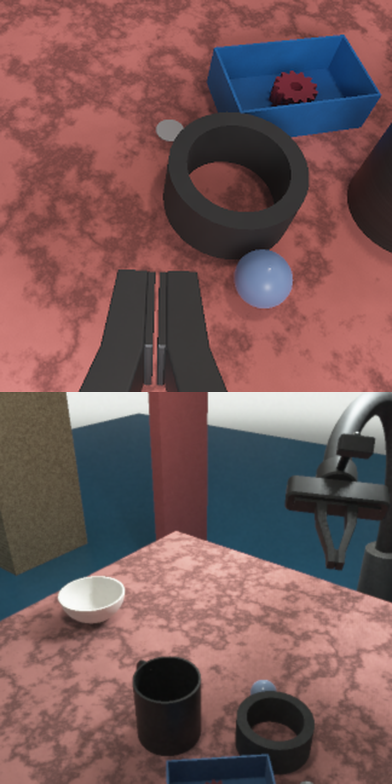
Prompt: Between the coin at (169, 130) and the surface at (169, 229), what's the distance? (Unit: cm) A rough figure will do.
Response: 10cm

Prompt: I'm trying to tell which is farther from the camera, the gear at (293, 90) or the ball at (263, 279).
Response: the gear

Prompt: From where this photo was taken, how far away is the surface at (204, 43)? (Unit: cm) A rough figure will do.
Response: 50cm

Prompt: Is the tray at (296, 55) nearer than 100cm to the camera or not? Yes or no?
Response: yes

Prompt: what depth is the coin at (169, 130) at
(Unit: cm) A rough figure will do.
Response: 43cm

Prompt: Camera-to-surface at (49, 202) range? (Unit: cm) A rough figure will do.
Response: 38cm

